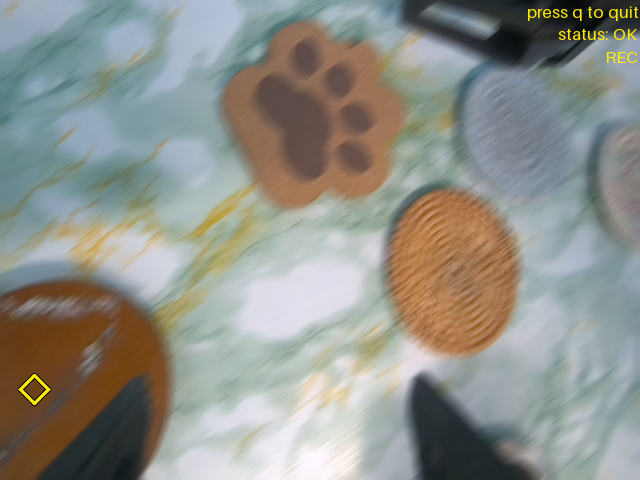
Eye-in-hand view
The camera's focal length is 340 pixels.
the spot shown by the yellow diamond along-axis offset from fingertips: 47 millimetres
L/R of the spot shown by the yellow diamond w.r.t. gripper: Left
